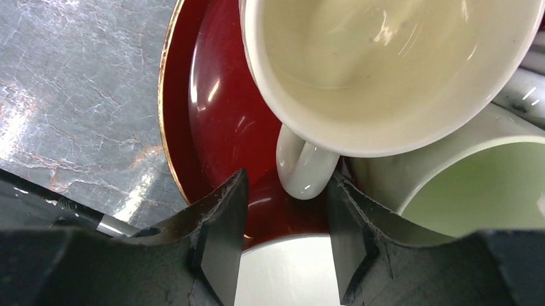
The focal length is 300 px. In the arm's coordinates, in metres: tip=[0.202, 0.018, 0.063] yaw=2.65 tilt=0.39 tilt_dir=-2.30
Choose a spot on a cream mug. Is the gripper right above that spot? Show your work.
Cream mug: pixel (384, 55)
Going straight down, the gripper lands at: (286, 175)
Error right in the image ≈ 0.046 m
Error up in the image ≈ 0.056 m
Image right, in the arm's axes = (cos(yaw), sin(yaw)) = (cos(2.65), sin(2.65)) = (-0.882, 0.472)
Image up, in the arm's axes = (-sin(yaw), cos(yaw)) = (-0.472, -0.882)
Move = error right × image right + error up × image up = 0.046 × (-0.882, 0.472) + 0.056 × (-0.472, -0.882) = (-0.067, -0.028) m
Target = tip + move = (0.202, 0.018) + (-0.067, -0.028) = (0.135, -0.010) m
Length of the move = √((-0.067)² + (-0.028)²) = 0.073 m
Lined up (within 0.02 m)? 0.073 ≥ 0.02, so no
